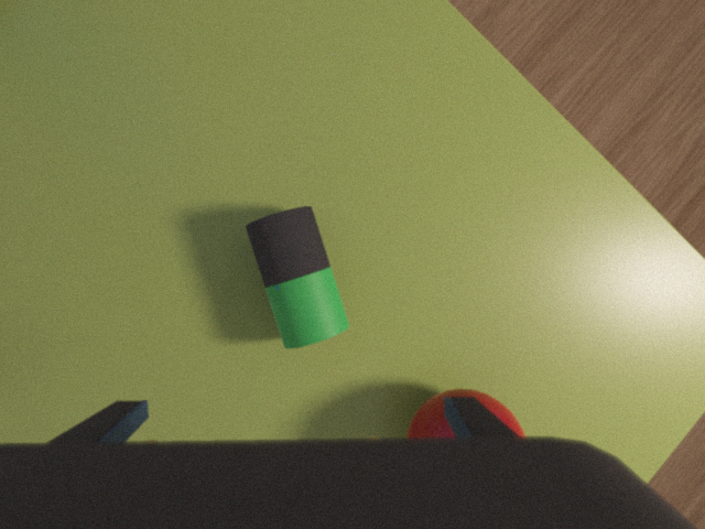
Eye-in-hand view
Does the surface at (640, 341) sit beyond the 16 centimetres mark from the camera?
Yes

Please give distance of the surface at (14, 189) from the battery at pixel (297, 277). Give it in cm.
14.7 centimetres

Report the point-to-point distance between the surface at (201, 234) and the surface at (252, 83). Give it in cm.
8.2 centimetres

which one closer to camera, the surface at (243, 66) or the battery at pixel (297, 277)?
The battery at pixel (297, 277)

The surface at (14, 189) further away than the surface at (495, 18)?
No

